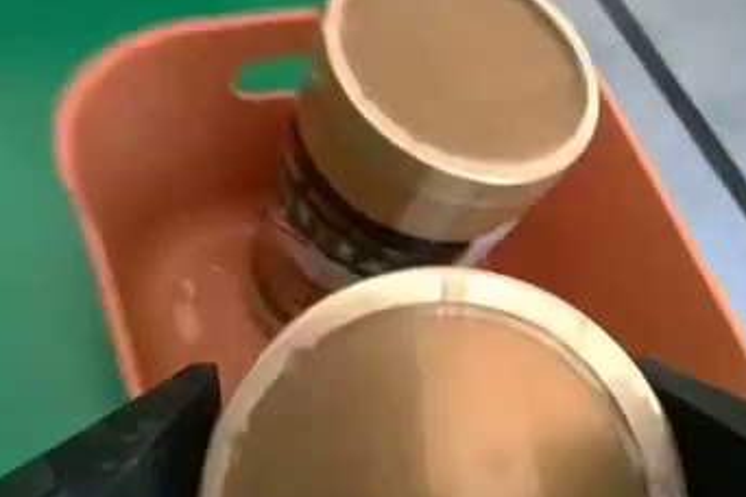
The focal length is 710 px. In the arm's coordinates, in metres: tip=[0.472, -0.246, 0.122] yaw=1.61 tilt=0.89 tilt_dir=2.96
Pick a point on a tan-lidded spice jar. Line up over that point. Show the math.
Tan-lidded spice jar: at (435, 463)
Spot straight below the gripper: (413, 404)
Gap right in the picture ≈ -0.006 m (measured in the arm's xy plane; from this camera angle, the point appears right of the landing spot)
Gap up in the picture ≈ -0.015 m
Picture right, in the arm's axes = (cos(yaw), sin(yaw)) = (cos(1.61), sin(1.61)) = (-0.039, 0.999)
Picture up, in the arm's axes = (-sin(yaw), cos(yaw)) = (-0.999, -0.039)
Move = gap right × picture right + gap up × picture up = -0.006 × (-0.039, 0.999) + (-0.015) × (-0.999, -0.039) = (0.015, -0.005) m
Target = tip + move = (0.472, -0.246) + (0.015, -0.005) = (0.487, -0.251) m
Length of the move = √(0.015² + (-0.005)²) = 0.016 m
Lined up before moving (within 0.02 m)? 0.016 < 0.02, so yes
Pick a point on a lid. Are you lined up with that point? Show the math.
Lid: at (306, 434)
Spot straight below the gripper: (413, 404)
Gap right in the picture ≈ -0.020 m
Gap up in the picture ≈ -0.011 m
Picture right, in the arm's axes = (cos(yaw), sin(yaw)) = (cos(1.61), sin(1.61)) = (-0.039, 0.999)
Picture up, in the arm's axes = (-sin(yaw), cos(yaw)) = (-0.999, -0.039)
Move = gap right × picture right + gap up × picture up = -0.020 × (-0.039, 0.999) + (-0.011) × (-0.999, -0.039) = (0.012, -0.020) m
Target = tip + move = (0.472, -0.246) + (0.012, -0.020) = (0.484, -0.266) m
Length of the move = √(0.012² + (-0.020)²) = 0.023 m
Lined up (within 0.02 m)? 0.023 ≥ 0.02, so no
